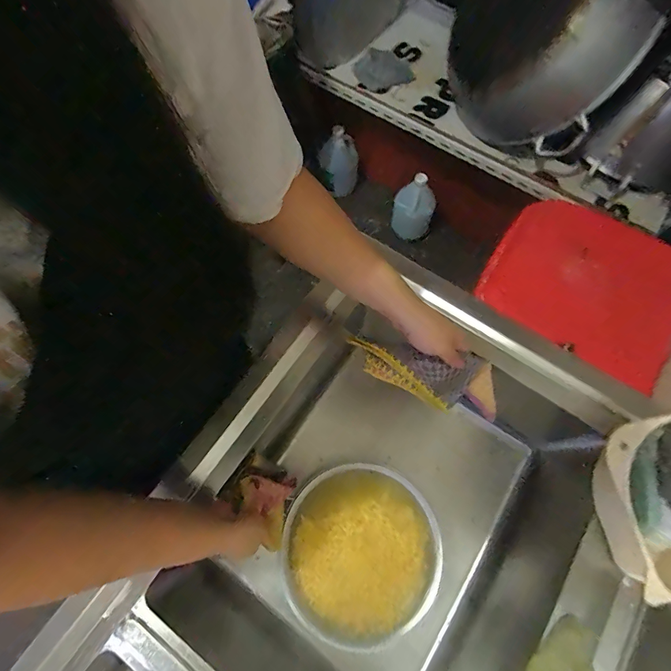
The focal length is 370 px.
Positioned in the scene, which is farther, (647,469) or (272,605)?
(272,605)

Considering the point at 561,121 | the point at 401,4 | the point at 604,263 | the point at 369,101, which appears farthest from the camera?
the point at 401,4

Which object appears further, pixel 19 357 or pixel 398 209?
pixel 398 209

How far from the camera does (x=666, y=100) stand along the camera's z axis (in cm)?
82.4

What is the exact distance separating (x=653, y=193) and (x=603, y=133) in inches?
7.69

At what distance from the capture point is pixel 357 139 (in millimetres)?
1401

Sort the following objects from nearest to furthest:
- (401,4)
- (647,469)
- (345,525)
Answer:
(647,469), (345,525), (401,4)

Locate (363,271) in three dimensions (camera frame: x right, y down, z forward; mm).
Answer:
(32, -73, 425)

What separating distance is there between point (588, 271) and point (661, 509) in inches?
21.65

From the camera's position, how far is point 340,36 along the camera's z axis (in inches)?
47.04

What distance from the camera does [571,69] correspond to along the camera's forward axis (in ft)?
2.738

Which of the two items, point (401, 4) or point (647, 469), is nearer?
point (647, 469)

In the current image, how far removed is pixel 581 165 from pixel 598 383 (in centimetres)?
80.3

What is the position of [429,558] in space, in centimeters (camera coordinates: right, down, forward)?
(14.5, 34.5, 57.7)

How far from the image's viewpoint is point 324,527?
1.942ft

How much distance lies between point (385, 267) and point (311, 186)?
0.391 ft

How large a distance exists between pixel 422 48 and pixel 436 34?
0.213ft

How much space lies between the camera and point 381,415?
80.5 centimetres

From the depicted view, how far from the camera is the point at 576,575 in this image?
0.483 m

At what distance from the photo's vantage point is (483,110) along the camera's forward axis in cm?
112.7

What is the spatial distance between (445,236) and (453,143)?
0.397 m

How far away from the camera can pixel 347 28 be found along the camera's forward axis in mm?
1192

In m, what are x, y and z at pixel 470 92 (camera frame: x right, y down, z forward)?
(0.412, -0.740, 1.139)
